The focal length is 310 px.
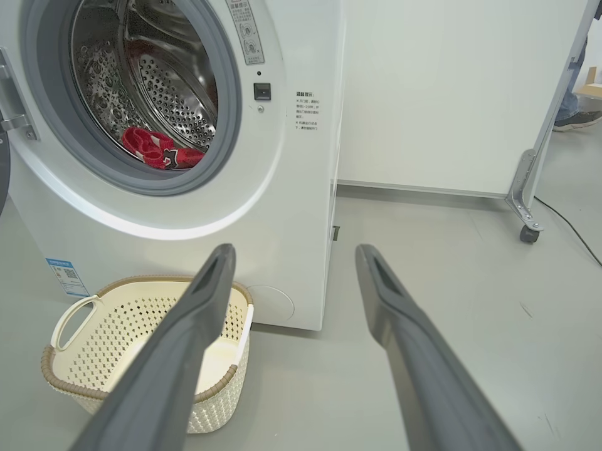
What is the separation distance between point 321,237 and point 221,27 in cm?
28.7

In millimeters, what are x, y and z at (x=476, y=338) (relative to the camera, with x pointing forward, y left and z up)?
(597, -330, -214)

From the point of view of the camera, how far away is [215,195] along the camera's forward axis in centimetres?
45.2

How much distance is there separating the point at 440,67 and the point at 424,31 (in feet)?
0.33

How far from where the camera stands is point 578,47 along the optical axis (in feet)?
2.44

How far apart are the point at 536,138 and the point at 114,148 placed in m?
1.04

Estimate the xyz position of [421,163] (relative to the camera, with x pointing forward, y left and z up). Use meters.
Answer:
(0.966, -0.366, 0.189)

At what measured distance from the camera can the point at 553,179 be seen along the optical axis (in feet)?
4.03

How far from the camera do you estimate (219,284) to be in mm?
79

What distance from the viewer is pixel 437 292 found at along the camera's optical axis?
0.70m

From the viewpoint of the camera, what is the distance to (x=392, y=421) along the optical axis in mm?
463

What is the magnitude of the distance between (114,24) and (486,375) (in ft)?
3.15

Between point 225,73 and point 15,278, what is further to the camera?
point 15,278

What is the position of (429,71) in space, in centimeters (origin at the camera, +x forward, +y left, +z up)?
(82.1, -33.6, 40.4)

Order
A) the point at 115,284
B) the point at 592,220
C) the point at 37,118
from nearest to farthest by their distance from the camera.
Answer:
1. the point at 37,118
2. the point at 115,284
3. the point at 592,220

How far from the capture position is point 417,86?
2.774 ft

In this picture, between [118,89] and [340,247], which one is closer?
[118,89]

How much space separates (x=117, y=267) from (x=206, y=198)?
0.24 m

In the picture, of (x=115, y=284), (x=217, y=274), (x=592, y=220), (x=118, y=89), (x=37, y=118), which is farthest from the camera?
(x=592, y=220)

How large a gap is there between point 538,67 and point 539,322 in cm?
61.9

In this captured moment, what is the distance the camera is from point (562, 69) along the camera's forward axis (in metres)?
0.77

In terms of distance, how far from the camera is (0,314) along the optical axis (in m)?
0.60

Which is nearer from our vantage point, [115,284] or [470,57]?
[115,284]
